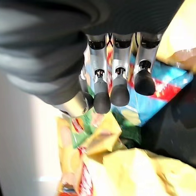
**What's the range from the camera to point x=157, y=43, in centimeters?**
10.7 centimeters.

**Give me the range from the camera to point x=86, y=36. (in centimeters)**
6.0 centimeters.

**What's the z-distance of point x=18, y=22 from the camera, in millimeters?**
39 millimeters.

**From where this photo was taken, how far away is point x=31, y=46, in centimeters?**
4.5 centimeters.

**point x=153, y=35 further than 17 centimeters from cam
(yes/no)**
No.

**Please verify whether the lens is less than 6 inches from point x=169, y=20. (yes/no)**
Yes.

